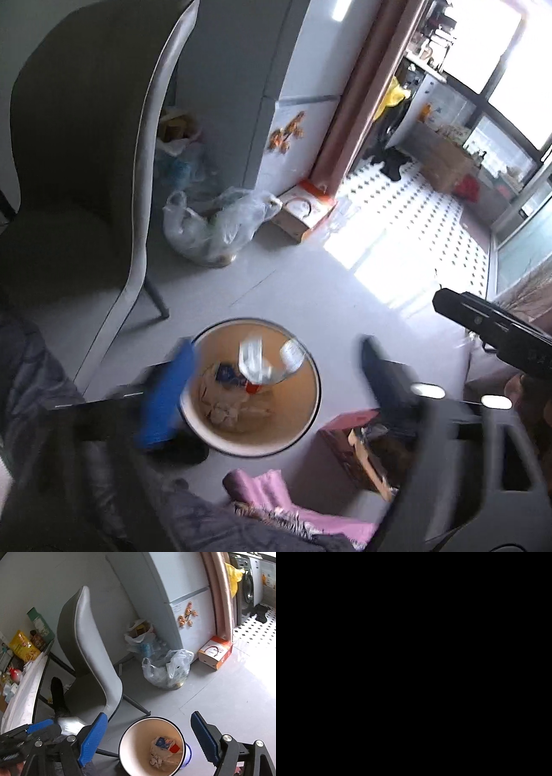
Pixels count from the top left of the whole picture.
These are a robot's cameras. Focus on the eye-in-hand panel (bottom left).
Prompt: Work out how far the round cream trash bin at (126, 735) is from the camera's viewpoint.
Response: 16.4 in

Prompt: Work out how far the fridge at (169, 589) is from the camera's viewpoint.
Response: 24.2 in

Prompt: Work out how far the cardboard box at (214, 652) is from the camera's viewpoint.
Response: 34.1 in

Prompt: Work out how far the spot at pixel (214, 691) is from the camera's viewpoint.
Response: 30.2 in

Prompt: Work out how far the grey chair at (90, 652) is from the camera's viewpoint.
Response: 16.3 in

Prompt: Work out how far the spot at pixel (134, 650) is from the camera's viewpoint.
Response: 40.5 in

